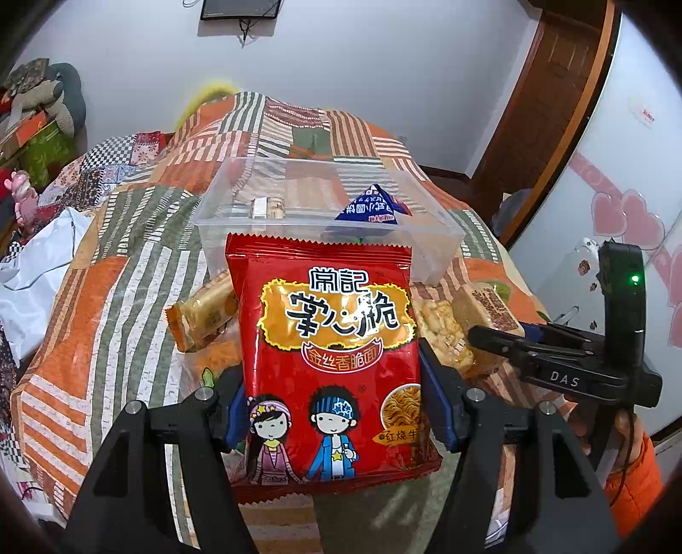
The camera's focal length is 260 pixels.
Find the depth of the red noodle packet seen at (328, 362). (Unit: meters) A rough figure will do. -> 0.09 meters
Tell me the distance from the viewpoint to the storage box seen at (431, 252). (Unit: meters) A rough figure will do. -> 0.26 meters
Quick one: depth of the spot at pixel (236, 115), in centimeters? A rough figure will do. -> 53 centimeters
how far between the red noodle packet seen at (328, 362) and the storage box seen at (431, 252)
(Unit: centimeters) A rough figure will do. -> 20 centimeters
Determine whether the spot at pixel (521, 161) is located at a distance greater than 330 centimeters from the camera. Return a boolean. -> False
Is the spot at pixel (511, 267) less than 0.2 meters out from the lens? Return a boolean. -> False
